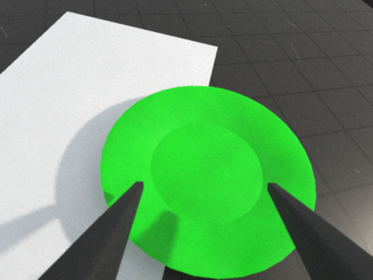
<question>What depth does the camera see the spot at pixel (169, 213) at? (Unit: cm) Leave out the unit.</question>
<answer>18</answer>
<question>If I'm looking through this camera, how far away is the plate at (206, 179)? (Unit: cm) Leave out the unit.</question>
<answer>20</answer>
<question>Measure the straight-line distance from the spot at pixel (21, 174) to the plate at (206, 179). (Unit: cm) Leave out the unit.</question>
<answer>14</answer>
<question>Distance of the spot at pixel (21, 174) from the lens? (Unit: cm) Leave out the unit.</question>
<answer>19</answer>
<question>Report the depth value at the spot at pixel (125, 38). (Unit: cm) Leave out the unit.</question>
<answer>30</answer>
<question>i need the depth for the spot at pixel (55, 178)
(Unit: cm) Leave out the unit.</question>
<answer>19</answer>
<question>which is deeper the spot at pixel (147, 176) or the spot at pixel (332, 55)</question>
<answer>spot at pixel (332, 55)</answer>
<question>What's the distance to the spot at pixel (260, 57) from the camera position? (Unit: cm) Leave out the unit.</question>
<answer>32</answer>
